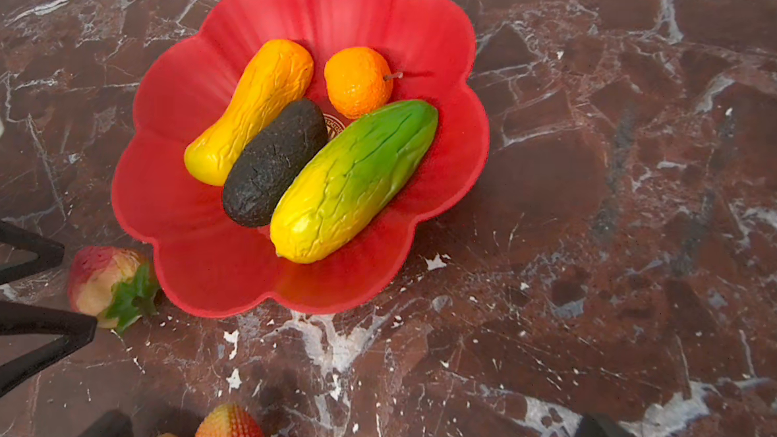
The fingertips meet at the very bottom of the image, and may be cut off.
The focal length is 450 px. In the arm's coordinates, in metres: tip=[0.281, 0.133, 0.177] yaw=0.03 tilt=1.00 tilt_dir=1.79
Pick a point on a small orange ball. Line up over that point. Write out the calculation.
Small orange ball: pixel (358, 74)
Spot straight below the gripper: (433, 434)
Error right in the image ≈ -0.024 m
Error up in the image ≈ 0.197 m
Image right, in the arm's axes = (cos(yaw), sin(yaw)) = (cos(0.03), sin(0.03)) = (1.000, 0.030)
Image up, in the arm's axes = (-sin(yaw), cos(yaw)) = (-0.030, 1.000)
Move = error right × image right + error up × image up = -0.024 × (1.000, 0.030) + 0.197 × (-0.030, 1.000) = (-0.030, 0.196) m
Goal = tip + move = (0.281, 0.133) + (-0.030, 0.196) = (0.251, 0.329) m
Distance to move = √((-0.030)² + 0.196²) = 0.198 m
Lined up to begin with (within 0.02 m)? 0.198 ≥ 0.02, so no
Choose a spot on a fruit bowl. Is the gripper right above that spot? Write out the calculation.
Fruit bowl: pixel (345, 5)
Spot straight below the gripper: (433, 434)
Error right in the image ≈ -0.035 m
Error up in the image ≈ 0.270 m
Image right, in the arm's axes = (cos(yaw), sin(yaw)) = (cos(0.03), sin(0.03)) = (1.000, 0.030)
Image up, in the arm's axes = (-sin(yaw), cos(yaw)) = (-0.030, 1.000)
Move = error right × image right + error up × image up = -0.035 × (1.000, 0.030) + 0.270 × (-0.030, 1.000) = (-0.043, 0.269) m
Goal = tip + move = (0.281, 0.133) + (-0.043, 0.269) = (0.238, 0.402) m
Distance to move = √((-0.043)² + 0.269²) = 0.272 m
Lined up (within 0.02 m)? 0.272 ≥ 0.02, so no
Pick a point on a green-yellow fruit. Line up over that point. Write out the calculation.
Green-yellow fruit: pixel (354, 176)
Spot straight below the gripper: (433, 434)
Error right in the image ≈ -0.027 m
Error up in the image ≈ 0.123 m
Image right, in the arm's axes = (cos(yaw), sin(yaw)) = (cos(0.03), sin(0.03)) = (1.000, 0.030)
Image up, in the arm's axes = (-sin(yaw), cos(yaw)) = (-0.030, 1.000)
Move = error right × image right + error up × image up = -0.027 × (1.000, 0.030) + 0.123 × (-0.030, 1.000) = (-0.031, 0.122) m
Goal = tip + move = (0.281, 0.133) + (-0.031, 0.122) = (0.250, 0.255) m
Distance to move = √((-0.031)² + 0.122²) = 0.126 m
Lined up to begin with (within 0.02 m)? 0.126 ≥ 0.02, so no
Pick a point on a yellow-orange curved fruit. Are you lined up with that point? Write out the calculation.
Yellow-orange curved fruit: pixel (275, 80)
Spot straight below the gripper: (433, 434)
Error right in the image ≈ -0.087 m
Error up in the image ≈ 0.210 m
Image right, in the arm's axes = (cos(yaw), sin(yaw)) = (cos(0.03), sin(0.03)) = (1.000, 0.030)
Image up, in the arm's axes = (-sin(yaw), cos(yaw)) = (-0.030, 1.000)
Move = error right × image right + error up × image up = -0.087 × (1.000, 0.030) + 0.210 × (-0.030, 1.000) = (-0.093, 0.207) m
Goal = tip + move = (0.281, 0.133) + (-0.093, 0.207) = (0.188, 0.340) m
Distance to move = √((-0.093)² + 0.207²) = 0.227 m
Lined up (within 0.02 m)? 0.227 ≥ 0.02, so no
